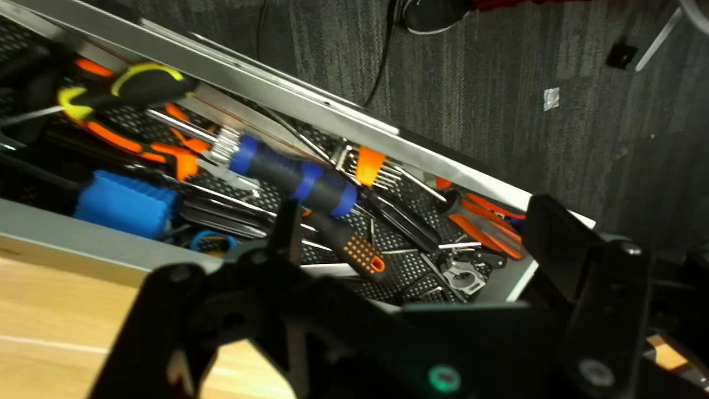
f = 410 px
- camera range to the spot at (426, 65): 48.2 inches.
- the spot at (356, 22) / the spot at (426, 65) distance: 9.7 inches.
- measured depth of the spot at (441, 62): 48.3 inches.
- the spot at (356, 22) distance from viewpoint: 44.6 inches.
